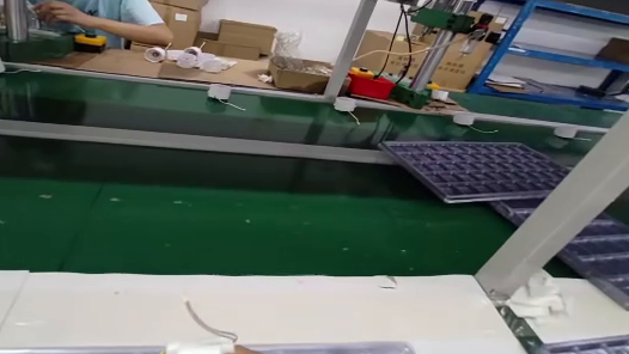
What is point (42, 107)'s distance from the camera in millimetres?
986

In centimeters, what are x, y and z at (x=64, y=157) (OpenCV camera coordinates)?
(-75.5, -7.8, 107.4)

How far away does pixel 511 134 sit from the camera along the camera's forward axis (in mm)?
1156

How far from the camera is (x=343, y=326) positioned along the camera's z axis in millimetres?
397

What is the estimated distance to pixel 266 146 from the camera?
2.411 ft

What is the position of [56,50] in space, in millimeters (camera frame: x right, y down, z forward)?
(-665, -426, 832)

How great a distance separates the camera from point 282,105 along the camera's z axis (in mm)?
1035

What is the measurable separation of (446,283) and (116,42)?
1.33 m

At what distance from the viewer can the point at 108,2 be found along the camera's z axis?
3.414 ft

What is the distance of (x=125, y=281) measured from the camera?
35.7cm

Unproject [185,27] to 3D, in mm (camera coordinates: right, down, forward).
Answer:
(-823, -1257, 2111)

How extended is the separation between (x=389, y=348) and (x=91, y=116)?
143.1 cm

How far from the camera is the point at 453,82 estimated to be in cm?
309.3

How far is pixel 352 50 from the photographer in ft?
2.93

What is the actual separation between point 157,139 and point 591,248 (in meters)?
0.75
